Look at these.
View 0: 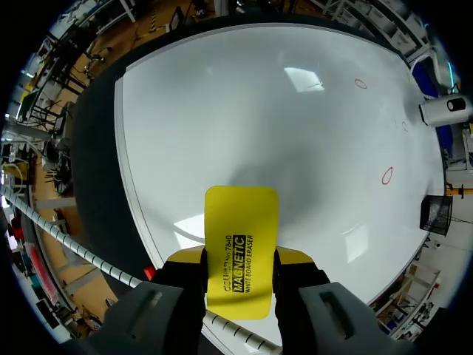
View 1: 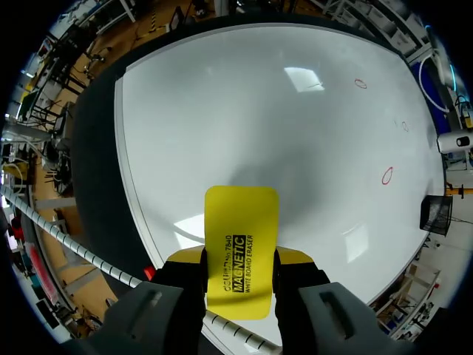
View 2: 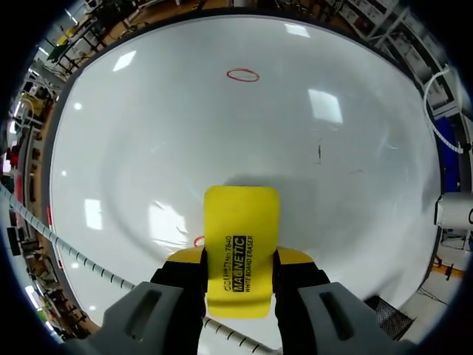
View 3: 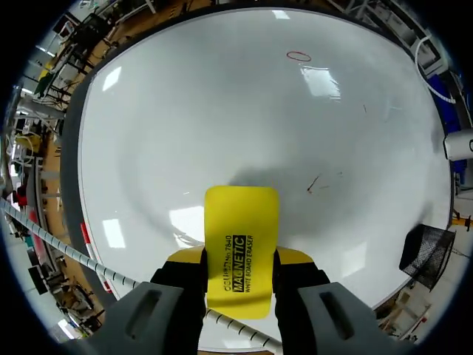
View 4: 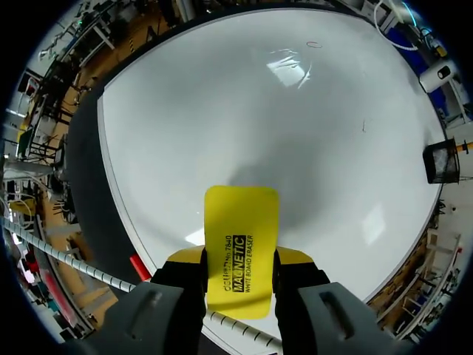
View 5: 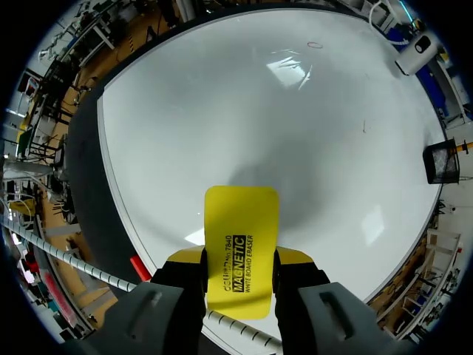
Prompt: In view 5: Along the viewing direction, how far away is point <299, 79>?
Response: Point <299, 79> has a depth from the camera of 6.3 in.

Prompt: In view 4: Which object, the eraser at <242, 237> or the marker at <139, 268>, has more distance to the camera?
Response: Between the marker at <139, 268> and the eraser at <242, 237>, the one that lies farther from the camera is the marker.

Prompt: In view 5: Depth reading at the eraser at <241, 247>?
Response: The camera sees the eraser at <241, 247> at a depth of 3.5 in.

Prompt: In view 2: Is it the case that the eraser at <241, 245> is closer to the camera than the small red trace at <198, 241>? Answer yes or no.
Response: Yes.

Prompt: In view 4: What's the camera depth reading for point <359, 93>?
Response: The estimated depth of point <359, 93> from the camera is 6.2 in.

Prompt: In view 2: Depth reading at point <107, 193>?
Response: From where the picture was taken, point <107, 193> is about 4.9 in away.

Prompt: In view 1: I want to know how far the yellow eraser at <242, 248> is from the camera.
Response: The depth of the yellow eraser at <242, 248> is 3.5 in.

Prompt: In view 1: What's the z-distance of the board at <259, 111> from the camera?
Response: The distance between the lens and the board at <259, 111> is 6.3 in.

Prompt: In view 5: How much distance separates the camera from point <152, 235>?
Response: The camera sees point <152, 235> at a depth of 6.2 in.

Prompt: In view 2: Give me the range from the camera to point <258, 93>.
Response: The distance from the camera to point <258, 93> comes out to 5.1 in.

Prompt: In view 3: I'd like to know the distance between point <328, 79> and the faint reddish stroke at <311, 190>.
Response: In the real scene, point <328, 79> and the faint reddish stroke at <311, 190> are separated by 5.4 in, point to point.

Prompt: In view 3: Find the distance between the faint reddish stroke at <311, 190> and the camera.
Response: The camera depth at the faint reddish stroke at <311, 190> is 5.5 in.

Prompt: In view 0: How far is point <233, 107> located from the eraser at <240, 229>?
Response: The 3D distance between point <233, 107> and the eraser at <240, 229> comes to 5.2 in.

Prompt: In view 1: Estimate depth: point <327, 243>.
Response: In camera coordinates, point <327, 243> has a depth of 6.3 in.

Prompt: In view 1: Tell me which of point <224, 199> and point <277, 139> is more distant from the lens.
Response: From the camera's viewpoint, the farther of point <224, 199> and point <277, 139> is point <277, 139>.

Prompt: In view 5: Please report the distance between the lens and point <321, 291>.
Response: The distance from the camera to point <321, 291> is 1.9 in.

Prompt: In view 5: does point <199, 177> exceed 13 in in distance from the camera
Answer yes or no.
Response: No.

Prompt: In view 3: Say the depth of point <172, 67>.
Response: Point <172, 67> is at a depth of 5.9 in.

